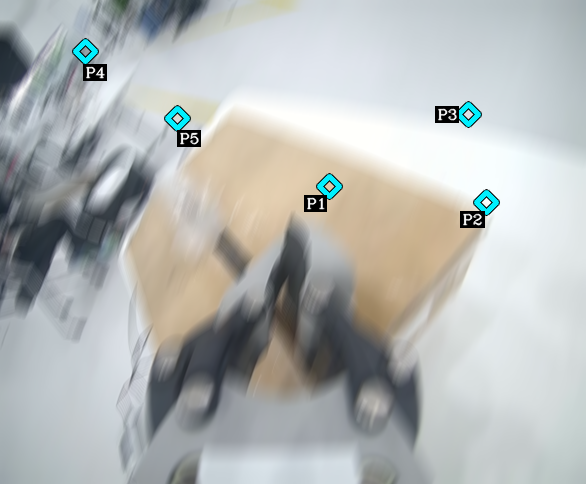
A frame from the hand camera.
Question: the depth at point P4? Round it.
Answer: 517 cm.

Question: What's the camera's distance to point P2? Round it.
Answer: 27 cm.

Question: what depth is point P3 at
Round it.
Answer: 94 cm.

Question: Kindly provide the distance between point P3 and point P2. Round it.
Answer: 98 cm.

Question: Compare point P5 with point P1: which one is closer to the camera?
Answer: Point P1.

